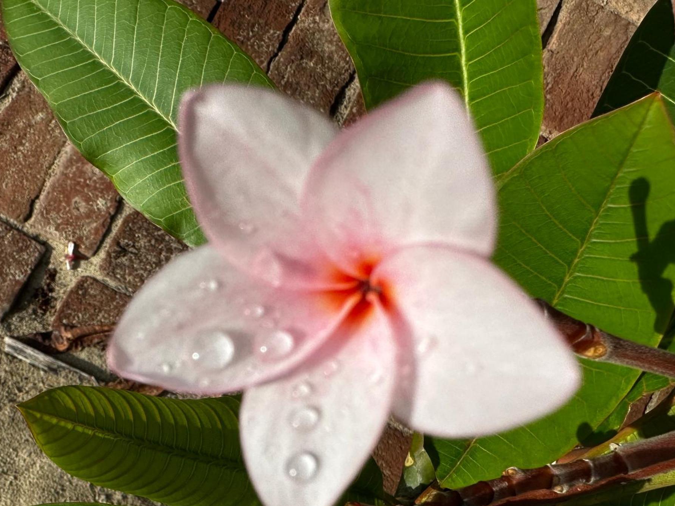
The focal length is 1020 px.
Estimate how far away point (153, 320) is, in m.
0.285
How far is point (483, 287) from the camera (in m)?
0.264
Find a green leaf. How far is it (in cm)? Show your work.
Pixel: (588, 264)
Opposite edges: (519, 466), (651, 96)
Size in pixels = √((651 − 519)² + (466 − 96)²) = 393 px
Real size ≈ 15.0 cm
Depth = focal length × real size / size in pixels = 1020 × 15.0 / 393 = 38.9 cm
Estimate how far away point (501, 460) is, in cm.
45.9
